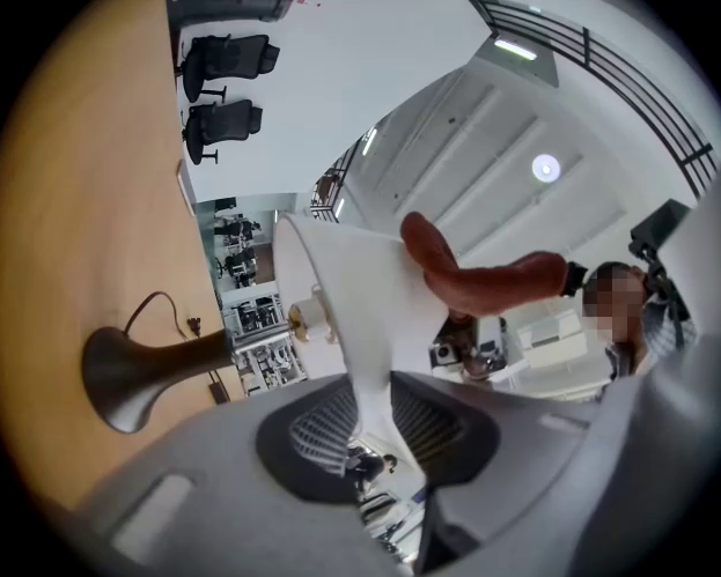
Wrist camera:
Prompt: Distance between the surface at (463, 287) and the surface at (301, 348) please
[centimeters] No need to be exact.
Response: 17 cm

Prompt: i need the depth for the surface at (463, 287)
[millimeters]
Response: 80 mm

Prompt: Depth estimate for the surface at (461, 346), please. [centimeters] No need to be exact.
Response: 17 cm

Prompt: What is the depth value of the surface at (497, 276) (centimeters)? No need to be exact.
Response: 7 cm

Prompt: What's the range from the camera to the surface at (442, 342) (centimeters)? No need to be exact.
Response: 18 cm

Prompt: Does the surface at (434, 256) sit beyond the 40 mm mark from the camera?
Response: yes

